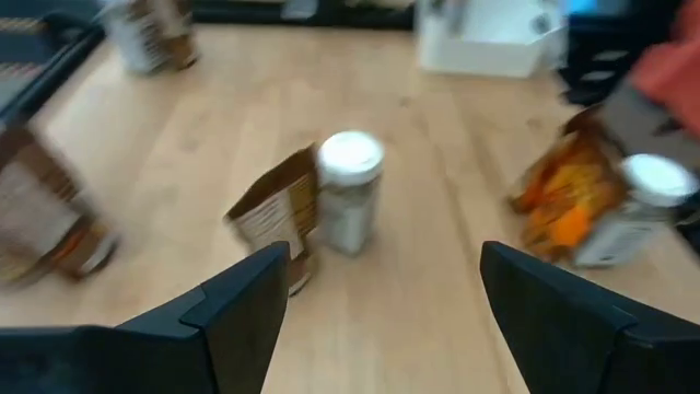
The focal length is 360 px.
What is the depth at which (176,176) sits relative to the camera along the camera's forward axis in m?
0.374

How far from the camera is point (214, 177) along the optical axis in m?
0.376

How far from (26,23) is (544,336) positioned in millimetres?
765

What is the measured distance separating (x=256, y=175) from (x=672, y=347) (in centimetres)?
36.6

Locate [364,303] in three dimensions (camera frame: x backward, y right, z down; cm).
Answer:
(-29.4, 1.0, 8.5)

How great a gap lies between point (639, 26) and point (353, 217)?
0.718 m

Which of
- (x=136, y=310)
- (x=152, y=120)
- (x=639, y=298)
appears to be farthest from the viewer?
(x=152, y=120)

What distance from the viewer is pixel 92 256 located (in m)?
0.285

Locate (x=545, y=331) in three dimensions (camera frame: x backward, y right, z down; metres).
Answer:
(-0.077, 0.042, 0.028)

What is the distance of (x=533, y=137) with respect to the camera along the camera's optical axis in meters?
0.455

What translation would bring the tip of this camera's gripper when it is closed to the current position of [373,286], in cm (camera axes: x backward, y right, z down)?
(-19.6, 0.7, 5.4)

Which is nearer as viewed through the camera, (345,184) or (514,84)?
(345,184)

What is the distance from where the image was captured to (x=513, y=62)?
0.523 meters

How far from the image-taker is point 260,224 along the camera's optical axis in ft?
0.750

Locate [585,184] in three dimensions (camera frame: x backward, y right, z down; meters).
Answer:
(-0.269, 0.178, -0.013)

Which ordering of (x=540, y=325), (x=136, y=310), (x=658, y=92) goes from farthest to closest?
(x=658, y=92) → (x=136, y=310) → (x=540, y=325)

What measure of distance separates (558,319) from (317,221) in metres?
0.213

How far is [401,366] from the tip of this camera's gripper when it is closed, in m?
0.188

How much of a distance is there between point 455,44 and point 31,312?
1.812 feet

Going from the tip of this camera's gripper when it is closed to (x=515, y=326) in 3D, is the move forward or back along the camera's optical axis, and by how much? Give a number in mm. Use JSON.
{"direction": "back", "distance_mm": 21}

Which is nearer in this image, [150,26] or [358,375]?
[358,375]

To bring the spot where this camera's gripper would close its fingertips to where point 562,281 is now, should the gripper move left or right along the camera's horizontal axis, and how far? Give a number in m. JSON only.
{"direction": "right", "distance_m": 0.035}

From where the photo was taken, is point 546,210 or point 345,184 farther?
point 546,210

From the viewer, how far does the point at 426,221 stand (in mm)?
354

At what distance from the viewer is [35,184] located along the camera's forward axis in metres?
0.248

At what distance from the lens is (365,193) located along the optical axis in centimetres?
26.4
